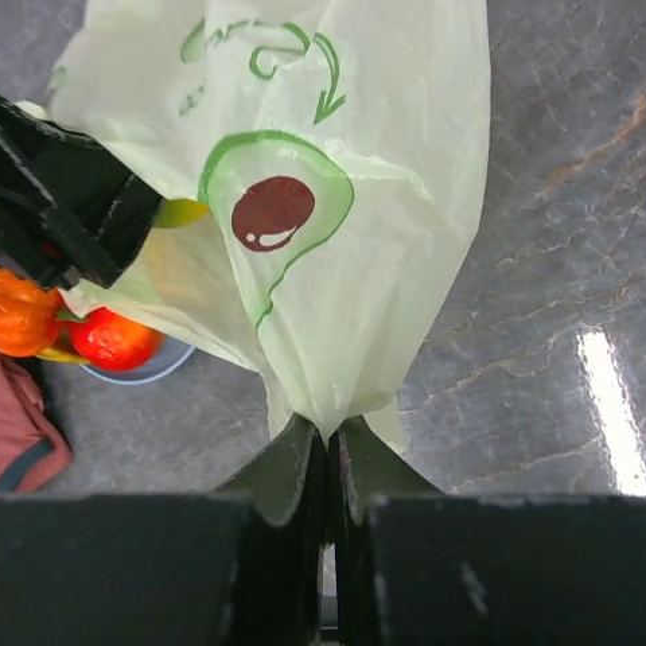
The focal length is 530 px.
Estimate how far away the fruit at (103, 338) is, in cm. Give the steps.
True span ≈ 6.8 cm
Edge pixels: (67, 323), (149, 358)
Span in pixels = √((149 − 67)² + (358 − 323)²) = 89 px
Distance from the camera = focal length × true span ÷ span in pixels = 530 × 6.8 ÷ 89 = 40.5 cm
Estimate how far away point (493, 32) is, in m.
0.368
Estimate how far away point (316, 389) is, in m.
0.127
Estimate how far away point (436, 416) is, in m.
0.393
